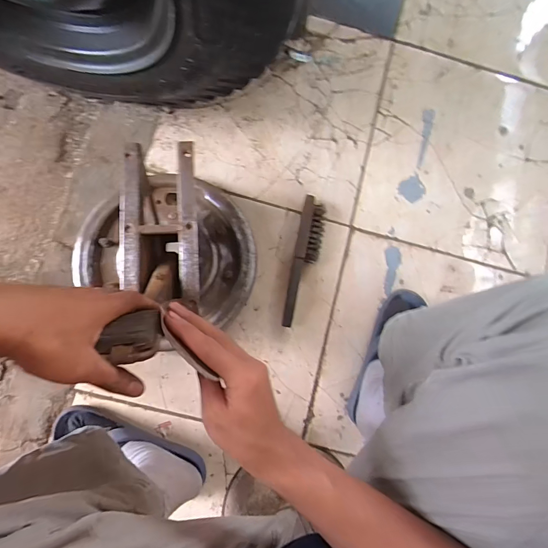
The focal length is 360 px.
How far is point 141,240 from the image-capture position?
0.491 metres

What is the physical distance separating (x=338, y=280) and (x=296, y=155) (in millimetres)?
250

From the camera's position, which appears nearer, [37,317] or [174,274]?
[37,317]

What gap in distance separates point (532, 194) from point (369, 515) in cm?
70.8

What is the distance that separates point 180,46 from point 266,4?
0.466ft

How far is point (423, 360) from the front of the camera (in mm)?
392

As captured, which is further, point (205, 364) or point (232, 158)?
point (232, 158)

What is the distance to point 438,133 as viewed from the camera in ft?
2.339

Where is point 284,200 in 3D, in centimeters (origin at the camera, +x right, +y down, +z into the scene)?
(1.9, -13.8, 67.5)

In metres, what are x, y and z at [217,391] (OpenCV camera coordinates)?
(-0.049, 0.101, 0.309)

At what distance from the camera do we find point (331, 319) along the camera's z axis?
66.8 centimetres

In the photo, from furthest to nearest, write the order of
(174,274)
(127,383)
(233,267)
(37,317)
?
(233,267) > (174,274) > (127,383) > (37,317)

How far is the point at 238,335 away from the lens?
648 millimetres

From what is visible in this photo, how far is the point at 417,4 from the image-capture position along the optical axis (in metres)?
0.715

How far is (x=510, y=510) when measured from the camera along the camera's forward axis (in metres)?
0.277

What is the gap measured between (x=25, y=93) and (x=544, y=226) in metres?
1.034

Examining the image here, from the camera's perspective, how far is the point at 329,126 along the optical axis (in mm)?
696

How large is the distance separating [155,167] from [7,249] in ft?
0.970

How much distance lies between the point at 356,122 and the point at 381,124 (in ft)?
0.159

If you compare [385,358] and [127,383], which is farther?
[385,358]

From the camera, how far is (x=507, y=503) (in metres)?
0.277

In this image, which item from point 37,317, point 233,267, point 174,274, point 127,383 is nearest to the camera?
point 37,317

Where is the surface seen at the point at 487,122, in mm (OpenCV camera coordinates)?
(412, -293, 701)
